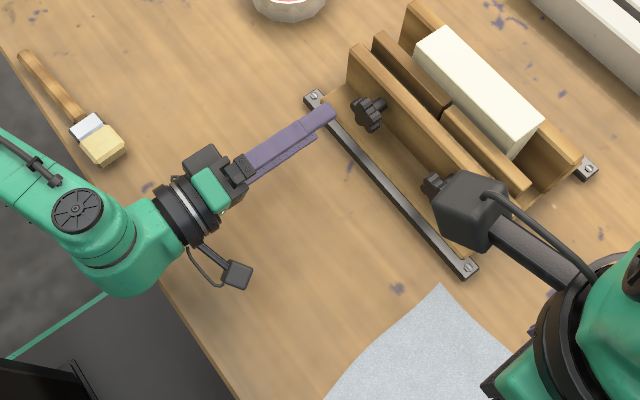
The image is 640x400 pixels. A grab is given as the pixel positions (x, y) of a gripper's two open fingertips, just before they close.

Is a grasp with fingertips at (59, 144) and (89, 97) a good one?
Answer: Yes

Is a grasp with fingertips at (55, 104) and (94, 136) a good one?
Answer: No

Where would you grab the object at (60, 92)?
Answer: [[54, 115], [82, 97]]

